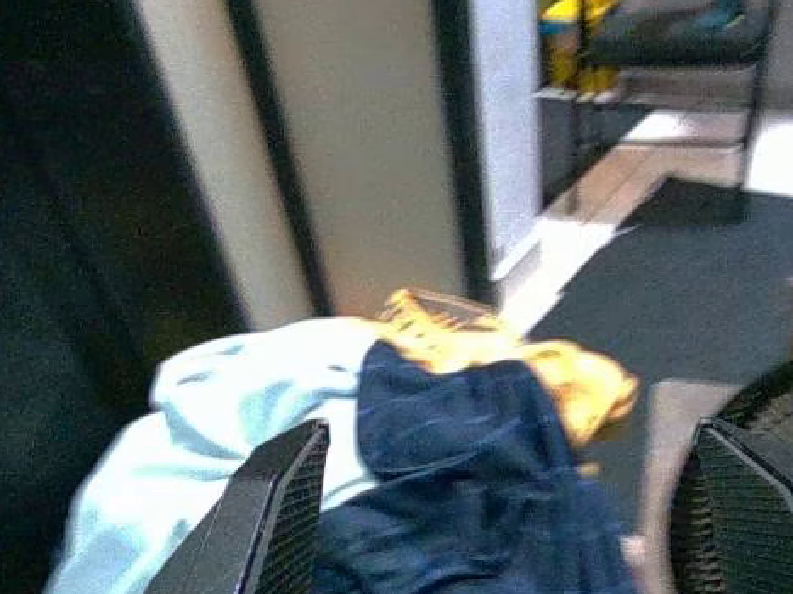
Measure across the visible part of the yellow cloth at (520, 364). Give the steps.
True size ≈ 18.3 cm
Endpoints: (389, 297), (621, 417)
Size in pixels = √((621 - 389)² + (417 - 297)²) = 261 px
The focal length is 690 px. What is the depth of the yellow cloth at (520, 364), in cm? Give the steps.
Depth = focal length × true size / size in pixels = 690 × 18.3 / 261 = 48.4 cm
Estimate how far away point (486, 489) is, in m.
0.301
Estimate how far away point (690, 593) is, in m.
0.476
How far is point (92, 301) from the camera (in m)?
0.460
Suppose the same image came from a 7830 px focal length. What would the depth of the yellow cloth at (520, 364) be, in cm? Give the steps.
Depth = focal length × true size / size in pixels = 7830 × 18.3 / 261 = 549.0 cm
